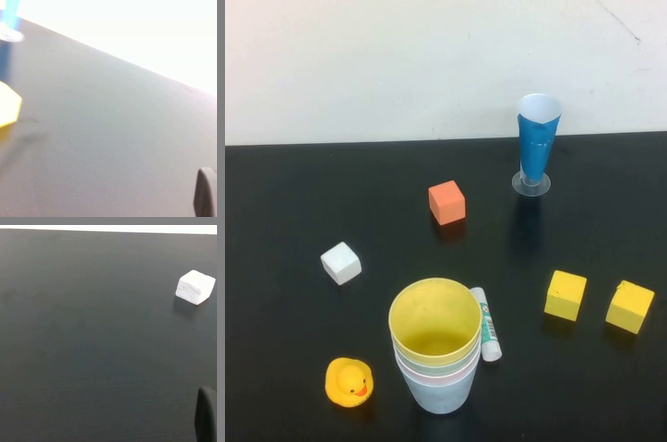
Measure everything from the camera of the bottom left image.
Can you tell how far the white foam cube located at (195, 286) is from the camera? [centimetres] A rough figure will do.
About 36 centimetres.
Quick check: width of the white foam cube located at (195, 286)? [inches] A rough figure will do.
Probably around 2 inches.
